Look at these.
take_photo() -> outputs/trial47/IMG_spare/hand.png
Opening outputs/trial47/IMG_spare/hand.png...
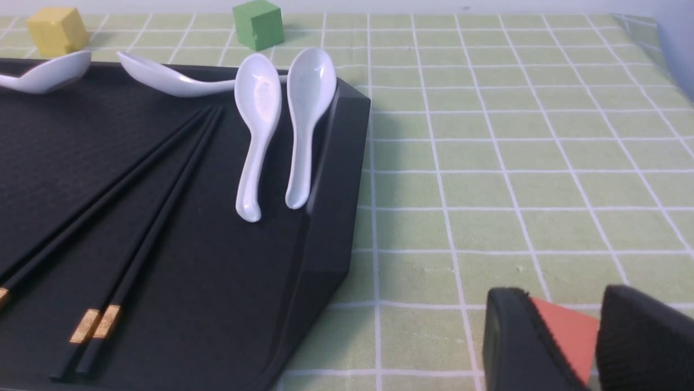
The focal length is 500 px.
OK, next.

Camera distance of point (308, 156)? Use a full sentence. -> Point (308, 156) sits 0.378m from the camera.
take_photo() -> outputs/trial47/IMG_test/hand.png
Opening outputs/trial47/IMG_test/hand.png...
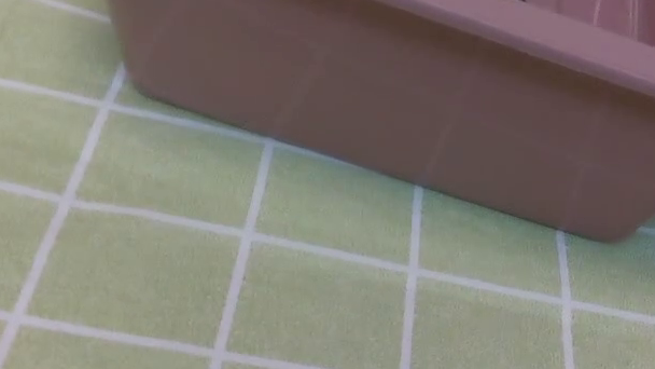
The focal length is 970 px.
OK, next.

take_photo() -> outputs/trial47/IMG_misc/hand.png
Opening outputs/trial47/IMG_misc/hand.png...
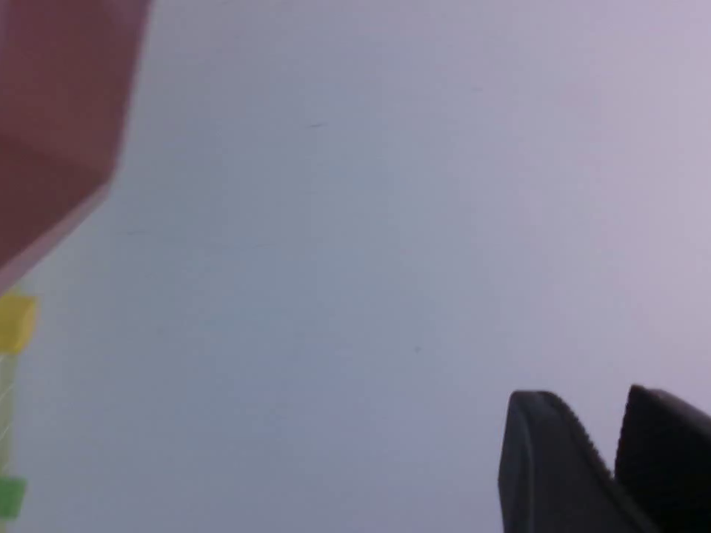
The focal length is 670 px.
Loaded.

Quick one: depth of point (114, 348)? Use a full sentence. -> The distance from the camera to point (114, 348) is 0.654m.
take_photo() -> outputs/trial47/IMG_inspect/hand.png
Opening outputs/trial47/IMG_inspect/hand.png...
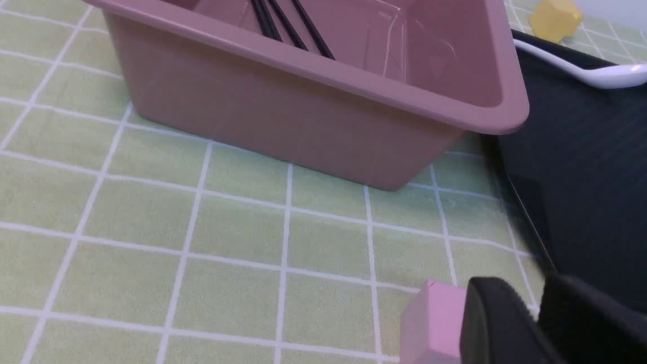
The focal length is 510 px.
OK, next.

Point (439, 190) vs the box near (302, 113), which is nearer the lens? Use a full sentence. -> When point (439, 190) and the box near (302, 113) are compared by distance to the camera, the closer is the box near (302, 113).
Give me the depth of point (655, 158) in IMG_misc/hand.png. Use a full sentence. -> Measured from the camera, point (655, 158) in IMG_misc/hand.png is 0.632m away.
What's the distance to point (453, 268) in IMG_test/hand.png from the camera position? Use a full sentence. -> Along the camera's viewing axis, point (453, 268) in IMG_test/hand.png is 0.296m out.
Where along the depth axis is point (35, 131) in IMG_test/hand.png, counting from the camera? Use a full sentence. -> In camera coordinates, point (35, 131) in IMG_test/hand.png has a depth of 0.298m.
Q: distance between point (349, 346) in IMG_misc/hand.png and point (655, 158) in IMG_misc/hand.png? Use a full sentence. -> The estimated distance from point (655, 158) in IMG_misc/hand.png to point (349, 346) in IMG_misc/hand.png is 0.338m.
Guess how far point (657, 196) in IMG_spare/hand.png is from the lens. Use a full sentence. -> As far as I can tell, point (657, 196) in IMG_spare/hand.png is 0.373m from the camera.
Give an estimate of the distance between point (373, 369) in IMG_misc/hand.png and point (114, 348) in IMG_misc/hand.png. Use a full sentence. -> The real-world distance between point (373, 369) in IMG_misc/hand.png and point (114, 348) in IMG_misc/hand.png is approximately 0.260m.
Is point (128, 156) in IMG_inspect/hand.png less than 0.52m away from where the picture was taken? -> yes
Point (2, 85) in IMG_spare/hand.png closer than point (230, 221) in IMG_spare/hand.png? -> no
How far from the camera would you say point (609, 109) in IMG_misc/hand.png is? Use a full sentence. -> The camera is separated from point (609, 109) in IMG_misc/hand.png by 0.612m.
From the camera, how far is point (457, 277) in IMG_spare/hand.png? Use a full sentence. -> The z-distance from the camera to point (457, 277) in IMG_spare/hand.png is 0.317m.
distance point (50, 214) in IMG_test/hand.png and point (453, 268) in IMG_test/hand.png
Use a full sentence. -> Point (50, 214) in IMG_test/hand.png and point (453, 268) in IMG_test/hand.png are 0.115m apart.
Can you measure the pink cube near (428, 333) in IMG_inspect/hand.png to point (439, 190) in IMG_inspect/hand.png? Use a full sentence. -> The real-world distance between the pink cube near (428, 333) in IMG_inspect/hand.png and point (439, 190) in IMG_inspect/hand.png is approximately 0.135m.
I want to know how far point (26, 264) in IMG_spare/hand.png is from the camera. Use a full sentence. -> Point (26, 264) in IMG_spare/hand.png appears at a camera distance of 0.324m.
